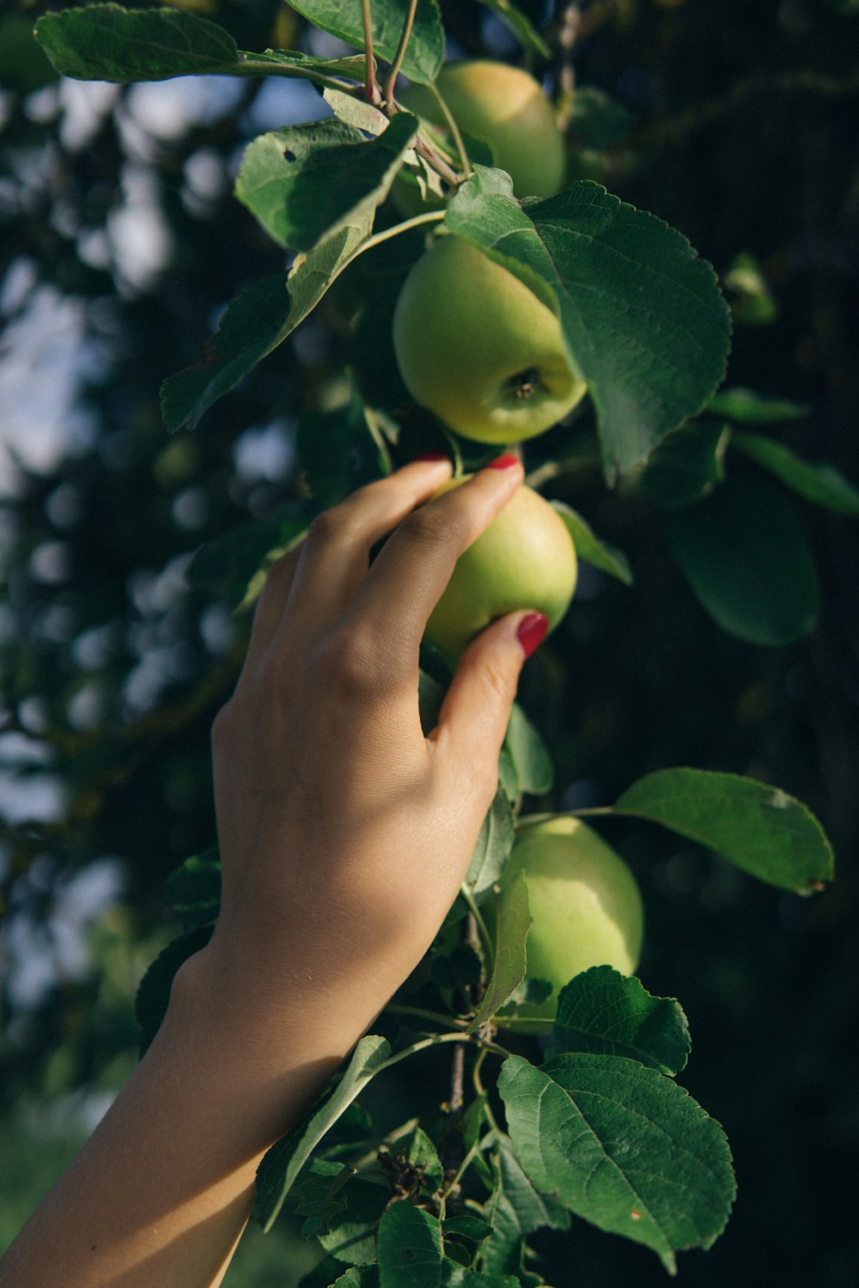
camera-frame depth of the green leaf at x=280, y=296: 355 millimeters
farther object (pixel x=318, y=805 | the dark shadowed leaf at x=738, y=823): The dark shadowed leaf at x=738, y=823
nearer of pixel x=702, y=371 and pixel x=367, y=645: Pixel x=702, y=371
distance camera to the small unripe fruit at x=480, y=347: 406 millimeters
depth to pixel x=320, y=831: 362 millimeters
